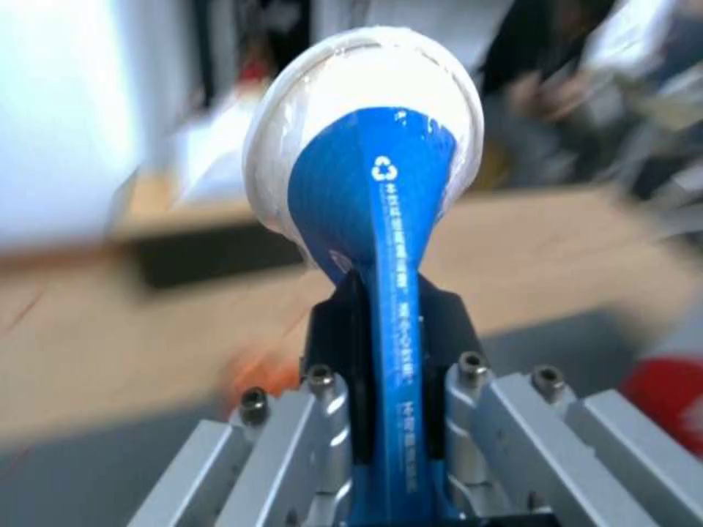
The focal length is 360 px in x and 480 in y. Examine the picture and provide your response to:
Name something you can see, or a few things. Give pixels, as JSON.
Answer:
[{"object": "blue-and-white paper cup", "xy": [370, 176]}]

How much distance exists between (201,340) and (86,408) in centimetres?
12.7

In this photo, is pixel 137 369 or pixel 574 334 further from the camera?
pixel 574 334

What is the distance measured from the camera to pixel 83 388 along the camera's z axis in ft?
1.275

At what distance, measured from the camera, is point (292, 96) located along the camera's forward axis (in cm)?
13.6

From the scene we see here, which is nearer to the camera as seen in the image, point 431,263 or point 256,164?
point 256,164

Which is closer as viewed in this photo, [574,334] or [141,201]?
[141,201]

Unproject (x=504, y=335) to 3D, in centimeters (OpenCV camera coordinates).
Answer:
(22.5, 7.6, 51.9)

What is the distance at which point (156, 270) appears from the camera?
0.473m

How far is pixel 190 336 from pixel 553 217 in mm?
737

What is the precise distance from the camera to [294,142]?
0.139 metres

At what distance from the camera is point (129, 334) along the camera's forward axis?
0.441m

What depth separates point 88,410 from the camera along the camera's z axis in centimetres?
37.3

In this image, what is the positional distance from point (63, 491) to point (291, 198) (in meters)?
0.344

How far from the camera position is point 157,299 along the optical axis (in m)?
0.481

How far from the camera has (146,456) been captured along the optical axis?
350 mm

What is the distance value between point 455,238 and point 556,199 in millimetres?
321

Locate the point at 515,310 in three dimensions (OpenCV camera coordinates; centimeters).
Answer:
(25.7, 5.2, 55.7)
